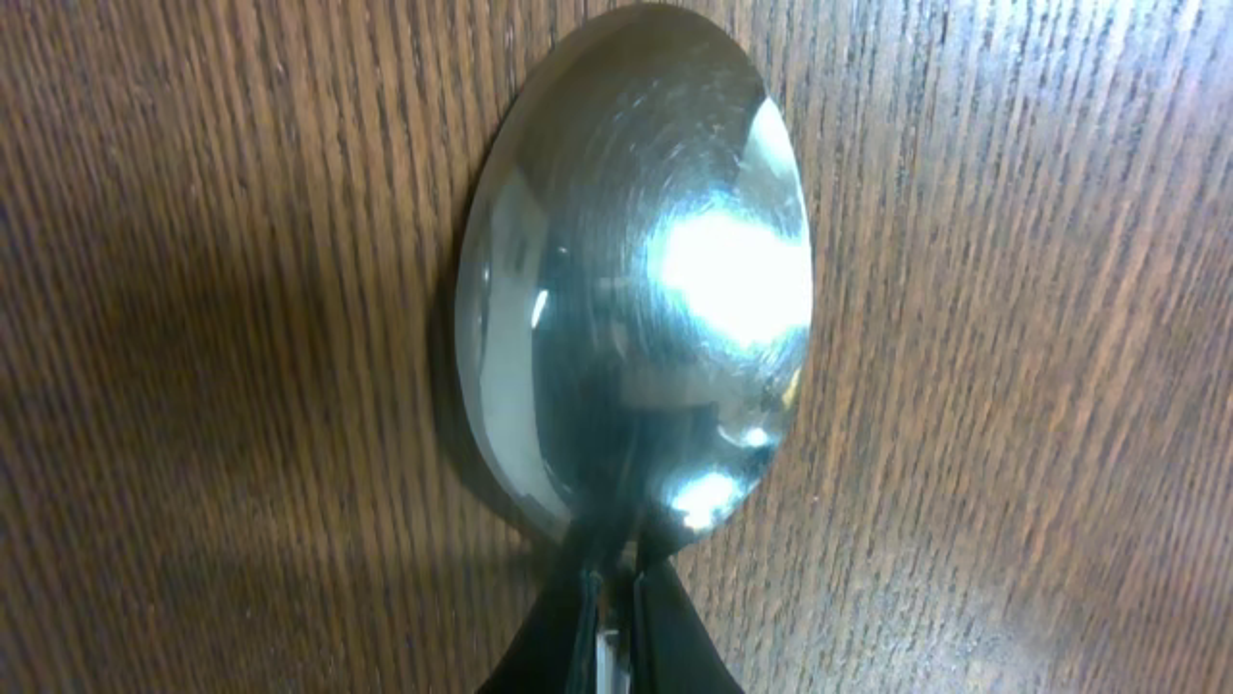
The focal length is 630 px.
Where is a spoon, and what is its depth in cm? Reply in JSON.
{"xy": [636, 301], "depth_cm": 7.9}
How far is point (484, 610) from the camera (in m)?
0.100
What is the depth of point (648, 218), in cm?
7.7
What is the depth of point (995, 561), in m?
0.101
